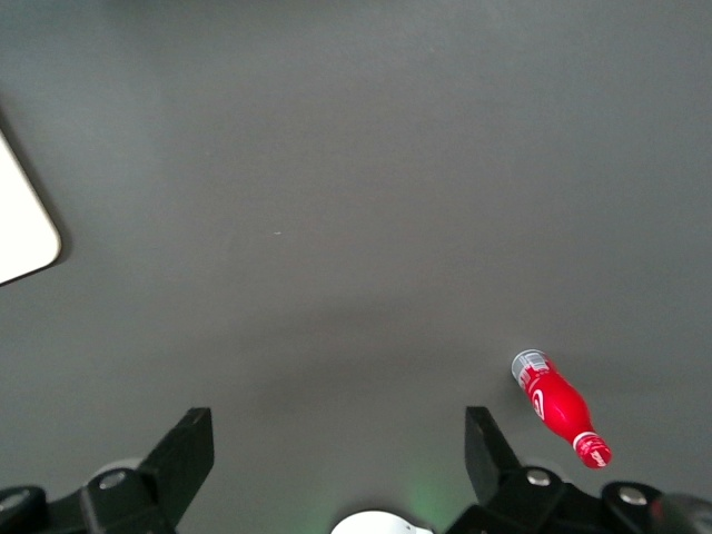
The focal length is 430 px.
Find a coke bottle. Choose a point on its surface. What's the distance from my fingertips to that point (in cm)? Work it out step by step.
Where the fingertips would meet: at (334, 414), depth ~ 15.5 cm
Coke bottle: at (560, 408), depth ~ 46.1 cm
Ahead = object depth - fingertip depth = 46.1 - 15.5 = 30.6 cm
Right of the fingertips ~ 22.5 cm
Down from the fingertips ~ 10.0 cm
Straight-line distance = sqrt(ahead**2 + right**2 + down**2) = sqrt(30.6**2 + 22.5**2 + 10.0**2) = 39.3 cm
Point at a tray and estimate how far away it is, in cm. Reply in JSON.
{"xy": [23, 224], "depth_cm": 54.3}
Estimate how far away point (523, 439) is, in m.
0.62
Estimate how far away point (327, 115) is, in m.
0.51
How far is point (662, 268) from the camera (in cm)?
55.3
